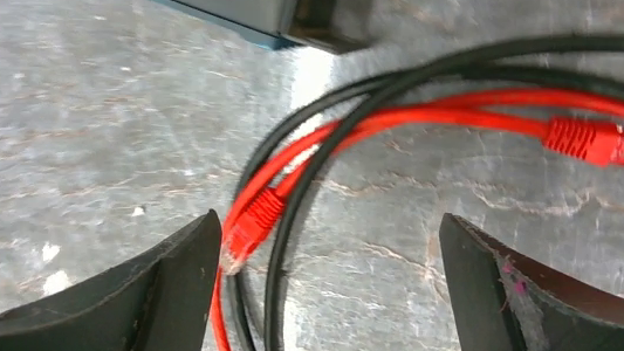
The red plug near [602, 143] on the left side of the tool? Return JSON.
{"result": false}
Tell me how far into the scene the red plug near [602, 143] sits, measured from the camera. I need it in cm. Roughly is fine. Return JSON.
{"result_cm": 16}
